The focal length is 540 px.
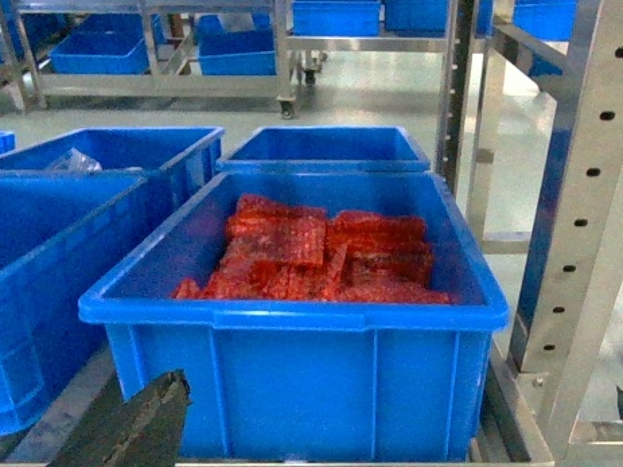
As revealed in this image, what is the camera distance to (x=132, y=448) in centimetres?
7.8

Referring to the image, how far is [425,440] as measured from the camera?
47.0cm

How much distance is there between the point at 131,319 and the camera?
17.13 inches

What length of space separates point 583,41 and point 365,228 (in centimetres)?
41.2

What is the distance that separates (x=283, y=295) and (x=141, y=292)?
16.9 cm

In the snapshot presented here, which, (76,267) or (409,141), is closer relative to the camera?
(76,267)

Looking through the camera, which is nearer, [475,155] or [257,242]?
[257,242]

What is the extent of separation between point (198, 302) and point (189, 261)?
240 mm

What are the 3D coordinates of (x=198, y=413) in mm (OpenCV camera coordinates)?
(-100, 161, 479)

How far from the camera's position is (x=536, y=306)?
0.523m

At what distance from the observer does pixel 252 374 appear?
0.454m

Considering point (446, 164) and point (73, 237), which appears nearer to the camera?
point (73, 237)

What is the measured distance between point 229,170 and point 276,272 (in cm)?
26.0

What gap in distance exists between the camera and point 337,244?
0.766 metres

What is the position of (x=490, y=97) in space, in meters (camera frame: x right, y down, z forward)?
(0.348, -0.264, 1.042)

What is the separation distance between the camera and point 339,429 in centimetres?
47.1

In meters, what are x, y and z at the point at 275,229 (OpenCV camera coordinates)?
(-0.052, -0.005, 0.797)

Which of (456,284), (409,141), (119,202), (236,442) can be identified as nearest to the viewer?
(236,442)

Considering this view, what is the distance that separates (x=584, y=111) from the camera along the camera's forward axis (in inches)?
16.79

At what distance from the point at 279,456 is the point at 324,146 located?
913 millimetres

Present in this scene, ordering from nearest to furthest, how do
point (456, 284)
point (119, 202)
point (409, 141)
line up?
point (456, 284)
point (119, 202)
point (409, 141)

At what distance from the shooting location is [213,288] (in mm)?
600

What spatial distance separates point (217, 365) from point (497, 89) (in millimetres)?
824
